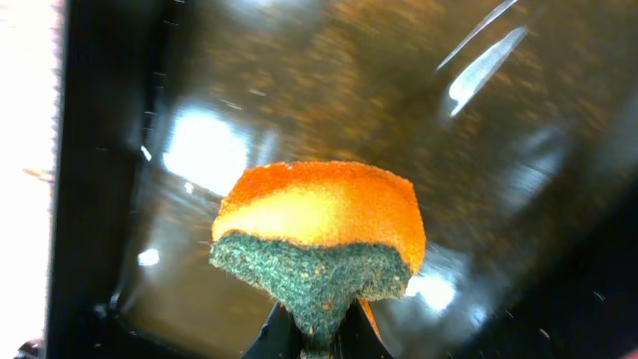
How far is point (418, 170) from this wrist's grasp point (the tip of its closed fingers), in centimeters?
6.2

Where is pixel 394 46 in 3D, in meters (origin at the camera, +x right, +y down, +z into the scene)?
(0.025, -0.045, 0.107)

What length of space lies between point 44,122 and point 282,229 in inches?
5.29

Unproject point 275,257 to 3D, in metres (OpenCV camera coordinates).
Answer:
(-0.009, 0.016, 0.068)

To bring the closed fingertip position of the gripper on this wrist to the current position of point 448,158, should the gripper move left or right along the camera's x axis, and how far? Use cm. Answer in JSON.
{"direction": "right", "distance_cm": 4.9}

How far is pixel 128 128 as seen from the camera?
12.6 centimetres

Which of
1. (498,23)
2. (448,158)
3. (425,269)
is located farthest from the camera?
(425,269)

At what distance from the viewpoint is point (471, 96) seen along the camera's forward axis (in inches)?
4.36

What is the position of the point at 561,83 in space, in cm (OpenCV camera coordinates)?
(8.0, -3.2, 10.5)

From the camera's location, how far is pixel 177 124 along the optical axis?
129 millimetres

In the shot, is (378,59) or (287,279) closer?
(287,279)

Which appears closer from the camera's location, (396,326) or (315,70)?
(315,70)

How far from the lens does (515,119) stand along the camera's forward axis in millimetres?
112

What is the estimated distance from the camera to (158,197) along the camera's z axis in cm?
14.6

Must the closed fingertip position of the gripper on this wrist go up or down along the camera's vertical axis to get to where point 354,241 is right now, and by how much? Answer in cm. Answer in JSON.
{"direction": "up", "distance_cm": 2.1}

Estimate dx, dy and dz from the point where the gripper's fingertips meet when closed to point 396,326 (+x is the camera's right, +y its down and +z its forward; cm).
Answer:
(3.9, 3.9, 6.5)

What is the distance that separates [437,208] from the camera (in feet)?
0.428

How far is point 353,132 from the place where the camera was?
12.2 cm

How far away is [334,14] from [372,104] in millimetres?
32

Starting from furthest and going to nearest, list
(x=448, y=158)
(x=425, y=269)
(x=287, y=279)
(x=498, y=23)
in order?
(x=425, y=269) > (x=448, y=158) > (x=498, y=23) > (x=287, y=279)

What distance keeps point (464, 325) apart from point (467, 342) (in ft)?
0.035

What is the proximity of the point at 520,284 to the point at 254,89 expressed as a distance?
0.137 metres

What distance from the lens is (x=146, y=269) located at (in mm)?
166

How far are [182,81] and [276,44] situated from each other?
0.039 metres

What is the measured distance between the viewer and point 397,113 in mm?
116

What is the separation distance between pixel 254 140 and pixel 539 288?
13.3cm

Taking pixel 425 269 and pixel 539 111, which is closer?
pixel 539 111
